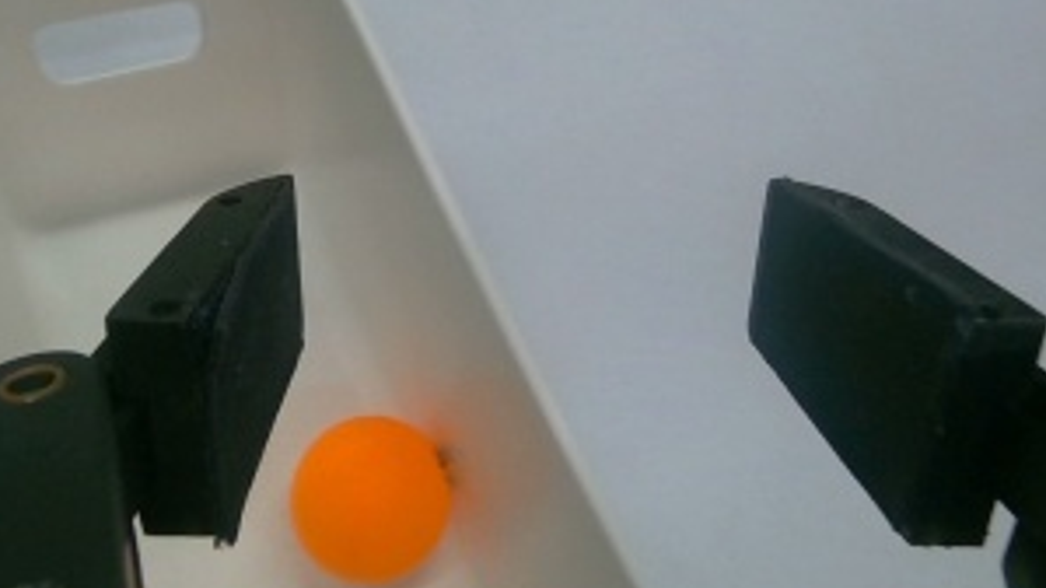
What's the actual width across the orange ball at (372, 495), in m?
0.041m.
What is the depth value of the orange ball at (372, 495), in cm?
19.1cm.
